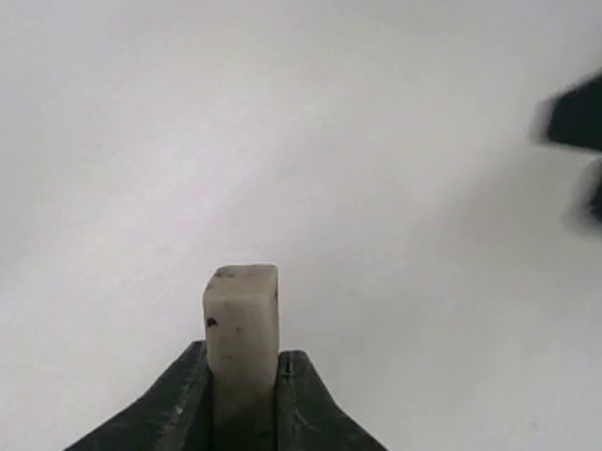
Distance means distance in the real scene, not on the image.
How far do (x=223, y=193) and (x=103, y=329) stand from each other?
0.08 meters

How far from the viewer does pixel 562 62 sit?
1.417 feet

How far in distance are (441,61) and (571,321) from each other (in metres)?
0.17

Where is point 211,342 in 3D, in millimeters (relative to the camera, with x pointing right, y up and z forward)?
(-15, -20, 118)

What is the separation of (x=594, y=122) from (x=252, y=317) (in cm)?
15.0

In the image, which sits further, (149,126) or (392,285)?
(392,285)

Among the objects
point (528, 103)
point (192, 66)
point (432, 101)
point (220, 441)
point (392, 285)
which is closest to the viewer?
point (220, 441)

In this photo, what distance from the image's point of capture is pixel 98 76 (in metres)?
0.31

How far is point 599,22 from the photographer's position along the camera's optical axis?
0.45 metres

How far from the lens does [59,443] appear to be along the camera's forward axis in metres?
0.27

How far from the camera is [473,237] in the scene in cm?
37.9

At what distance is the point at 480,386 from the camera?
1.196 ft

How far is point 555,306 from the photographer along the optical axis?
39.6 cm

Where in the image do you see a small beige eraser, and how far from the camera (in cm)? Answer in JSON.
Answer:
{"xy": [245, 359], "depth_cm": 11.8}

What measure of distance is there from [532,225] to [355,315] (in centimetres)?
12.8

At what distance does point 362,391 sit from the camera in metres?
0.33

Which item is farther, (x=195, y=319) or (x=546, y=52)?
(x=546, y=52)

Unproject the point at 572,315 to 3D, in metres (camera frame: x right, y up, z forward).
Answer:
(0.156, -0.052, 0.401)
